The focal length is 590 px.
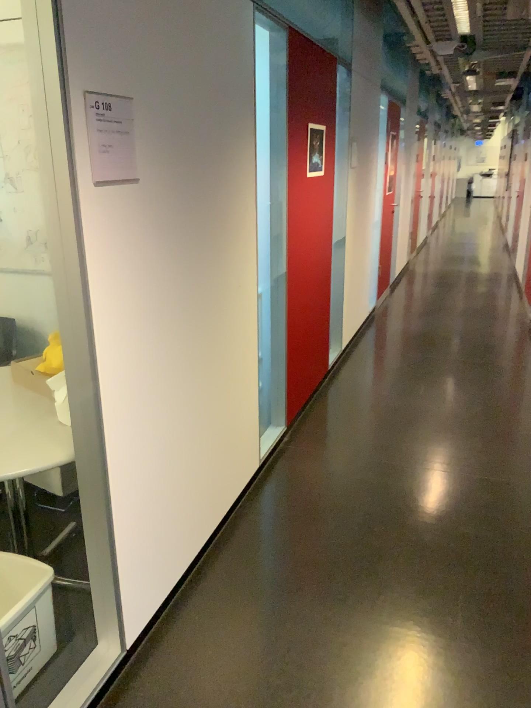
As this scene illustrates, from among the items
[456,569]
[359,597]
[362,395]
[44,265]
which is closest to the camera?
[359,597]

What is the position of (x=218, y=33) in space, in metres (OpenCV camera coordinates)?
(-0.17, -1.13, 2.12)

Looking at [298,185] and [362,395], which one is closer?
[298,185]

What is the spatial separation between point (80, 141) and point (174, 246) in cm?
54

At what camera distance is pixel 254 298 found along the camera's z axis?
9.63 ft

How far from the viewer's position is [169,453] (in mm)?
2004

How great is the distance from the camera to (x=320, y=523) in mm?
2627

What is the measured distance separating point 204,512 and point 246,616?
0.45m

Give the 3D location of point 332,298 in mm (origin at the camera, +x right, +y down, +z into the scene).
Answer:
(485, -341, 4227)

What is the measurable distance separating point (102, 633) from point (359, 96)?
438 centimetres

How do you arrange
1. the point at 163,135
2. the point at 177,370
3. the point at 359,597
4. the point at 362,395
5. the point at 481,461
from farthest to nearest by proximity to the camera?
the point at 362,395 > the point at 481,461 > the point at 359,597 > the point at 177,370 > the point at 163,135

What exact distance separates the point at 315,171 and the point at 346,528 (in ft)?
6.81

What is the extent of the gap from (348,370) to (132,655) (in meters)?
2.94

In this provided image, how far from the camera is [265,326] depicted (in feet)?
10.2

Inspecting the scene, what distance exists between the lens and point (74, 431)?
5.32 feet

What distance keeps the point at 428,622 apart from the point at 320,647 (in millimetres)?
399

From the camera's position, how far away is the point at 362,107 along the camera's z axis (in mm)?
4879

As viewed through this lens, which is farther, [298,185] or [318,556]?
[298,185]

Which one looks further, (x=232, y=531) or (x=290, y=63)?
(x=290, y=63)

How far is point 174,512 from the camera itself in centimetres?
208

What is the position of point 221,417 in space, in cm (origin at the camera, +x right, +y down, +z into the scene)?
(-18, 30, 247)

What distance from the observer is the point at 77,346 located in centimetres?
156

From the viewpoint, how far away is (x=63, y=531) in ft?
8.36
